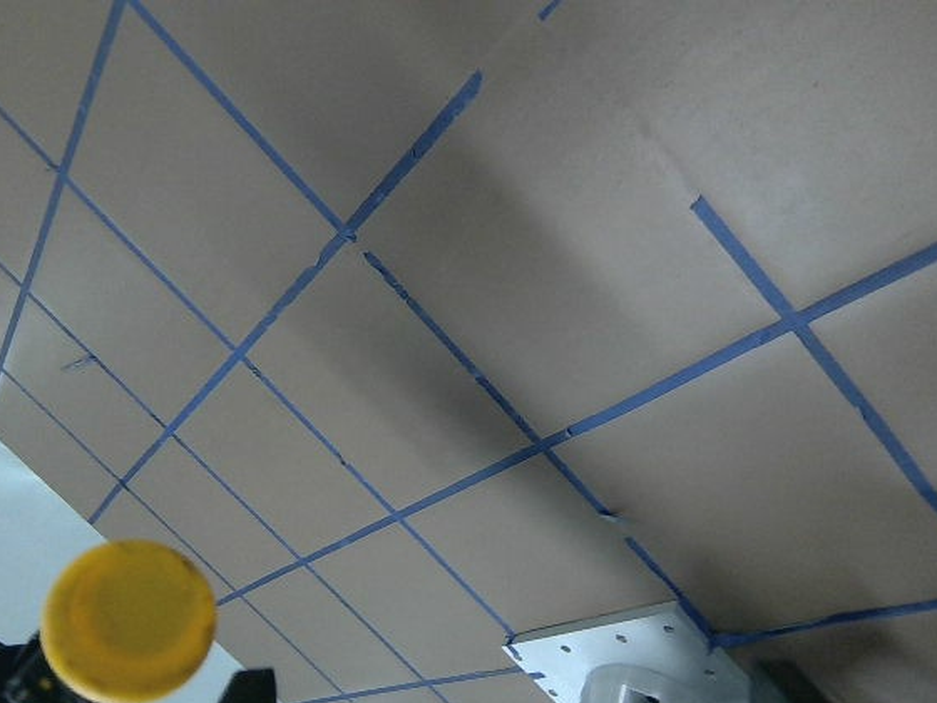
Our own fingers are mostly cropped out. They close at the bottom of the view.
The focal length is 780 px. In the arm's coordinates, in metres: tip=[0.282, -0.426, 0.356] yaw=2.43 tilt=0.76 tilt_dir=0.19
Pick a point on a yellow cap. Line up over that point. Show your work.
Yellow cap: at (126, 628)
Spot straight below the gripper: (821, 120)
Gap right in the picture ≈ -0.133 m
Gap up in the picture ≈ -0.066 m
Picture right, in the arm's axes = (cos(yaw), sin(yaw)) = (cos(2.43), sin(2.43)) = (-0.757, 0.653)
Picture up, in the arm's axes = (-sin(yaw), cos(yaw)) = (-0.653, -0.757)
Move = gap right · picture right + gap up · picture up = -0.133 · (-0.757, 0.653) + (-0.066) · (-0.653, -0.757) = (0.144, -0.037) m
New position = tip + move = (0.282, -0.426) + (0.144, -0.037) = (0.426, -0.463) m
Distance to move = √(0.144² + (-0.037)²) = 0.149 m
Lined up already (within 0.02 m)? 0.149 ≥ 0.02, so no
